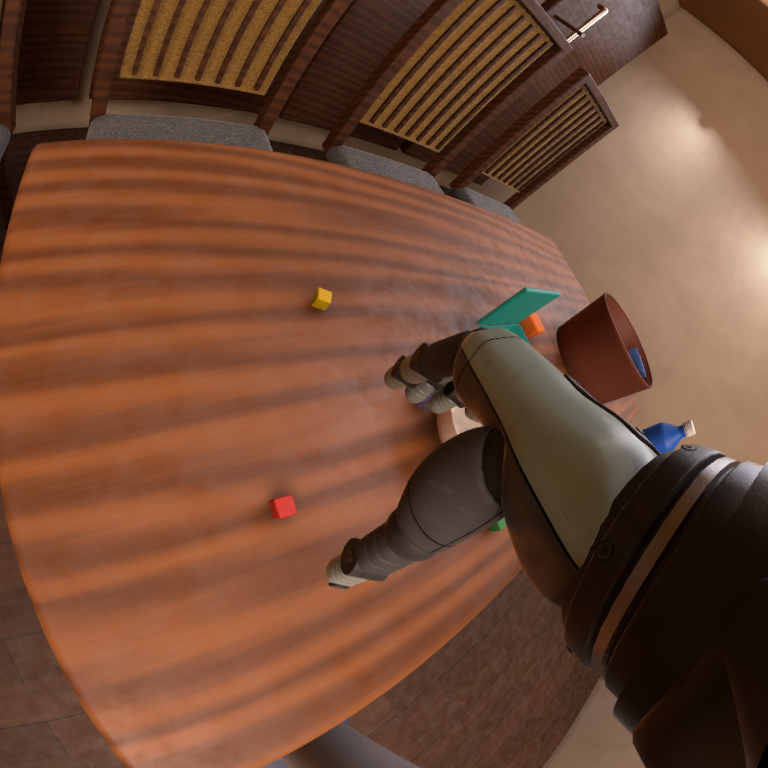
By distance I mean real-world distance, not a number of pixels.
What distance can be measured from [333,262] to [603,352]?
0.600 m

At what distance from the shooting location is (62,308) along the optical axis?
23.9cm

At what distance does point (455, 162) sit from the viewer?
219.1 centimetres

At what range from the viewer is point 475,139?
6.578 ft

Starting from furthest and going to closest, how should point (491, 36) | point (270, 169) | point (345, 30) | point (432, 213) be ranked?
point (345, 30)
point (491, 36)
point (432, 213)
point (270, 169)

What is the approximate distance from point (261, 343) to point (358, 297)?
160 mm

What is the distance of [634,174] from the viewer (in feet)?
5.732

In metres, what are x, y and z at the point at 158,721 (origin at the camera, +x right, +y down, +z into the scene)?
(-0.175, 0.262, 0.156)

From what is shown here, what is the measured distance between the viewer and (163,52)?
1.675 ft

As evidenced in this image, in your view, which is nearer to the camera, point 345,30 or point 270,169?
point 270,169

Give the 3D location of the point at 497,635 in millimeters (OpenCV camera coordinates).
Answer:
(485, 1075, 1254)

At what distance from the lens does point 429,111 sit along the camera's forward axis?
1067 mm

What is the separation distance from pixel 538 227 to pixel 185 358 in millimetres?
2717

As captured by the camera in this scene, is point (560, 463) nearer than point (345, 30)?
Yes

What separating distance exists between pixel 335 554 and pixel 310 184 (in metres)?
0.519

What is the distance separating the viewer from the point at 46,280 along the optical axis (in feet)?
0.767

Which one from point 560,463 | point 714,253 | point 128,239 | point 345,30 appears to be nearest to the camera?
point 560,463

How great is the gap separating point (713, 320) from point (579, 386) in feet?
8.230

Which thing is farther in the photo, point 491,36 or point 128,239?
point 491,36

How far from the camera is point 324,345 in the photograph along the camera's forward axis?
0.404m

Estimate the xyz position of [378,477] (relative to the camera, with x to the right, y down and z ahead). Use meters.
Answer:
(-0.006, 0.098, 0.376)

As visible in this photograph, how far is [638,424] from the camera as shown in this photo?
2.081 metres

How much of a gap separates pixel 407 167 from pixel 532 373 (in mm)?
1498
